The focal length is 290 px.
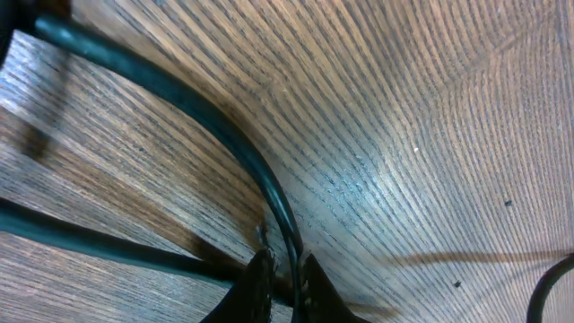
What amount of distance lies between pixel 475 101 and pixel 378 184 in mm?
40

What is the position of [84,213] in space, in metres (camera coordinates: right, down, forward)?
(-0.053, 0.013, 0.075)

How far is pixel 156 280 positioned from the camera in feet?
0.305

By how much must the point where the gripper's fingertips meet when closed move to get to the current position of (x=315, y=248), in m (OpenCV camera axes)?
(0.011, -0.002, 0.011)

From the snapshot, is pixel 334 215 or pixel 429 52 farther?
pixel 334 215

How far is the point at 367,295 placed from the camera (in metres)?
0.132

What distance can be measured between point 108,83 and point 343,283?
0.110 meters

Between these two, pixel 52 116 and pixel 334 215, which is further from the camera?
pixel 334 215

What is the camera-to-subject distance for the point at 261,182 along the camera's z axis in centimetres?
8.2

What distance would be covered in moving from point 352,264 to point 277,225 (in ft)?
0.138

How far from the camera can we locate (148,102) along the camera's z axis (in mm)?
66

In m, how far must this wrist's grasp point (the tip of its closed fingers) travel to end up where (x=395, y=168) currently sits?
0.048

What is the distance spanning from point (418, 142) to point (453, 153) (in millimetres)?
17

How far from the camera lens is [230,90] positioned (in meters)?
0.069

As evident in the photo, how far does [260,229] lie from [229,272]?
0.067 feet

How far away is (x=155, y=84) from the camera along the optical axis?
0.063 metres

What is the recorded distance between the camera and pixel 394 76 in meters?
0.080

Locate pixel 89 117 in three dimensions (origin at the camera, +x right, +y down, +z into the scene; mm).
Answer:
(-44, -10, 64)

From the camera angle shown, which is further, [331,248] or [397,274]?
[397,274]

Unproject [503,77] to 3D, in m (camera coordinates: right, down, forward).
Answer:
(0.067, -0.026, 0.090)

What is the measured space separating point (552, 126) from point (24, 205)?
0.555ft

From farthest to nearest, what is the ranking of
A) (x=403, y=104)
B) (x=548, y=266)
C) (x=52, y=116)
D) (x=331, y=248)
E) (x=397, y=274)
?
(x=548, y=266)
(x=397, y=274)
(x=331, y=248)
(x=403, y=104)
(x=52, y=116)

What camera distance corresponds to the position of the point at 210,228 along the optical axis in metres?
0.088

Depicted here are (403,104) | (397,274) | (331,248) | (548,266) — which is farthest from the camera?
(548,266)

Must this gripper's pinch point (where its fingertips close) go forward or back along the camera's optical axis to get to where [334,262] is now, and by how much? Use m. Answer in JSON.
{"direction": "forward", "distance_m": 0.018}

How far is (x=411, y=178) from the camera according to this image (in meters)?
0.101

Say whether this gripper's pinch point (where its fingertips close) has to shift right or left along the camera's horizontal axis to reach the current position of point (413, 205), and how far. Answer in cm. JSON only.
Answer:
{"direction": "right", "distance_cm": 4.8}
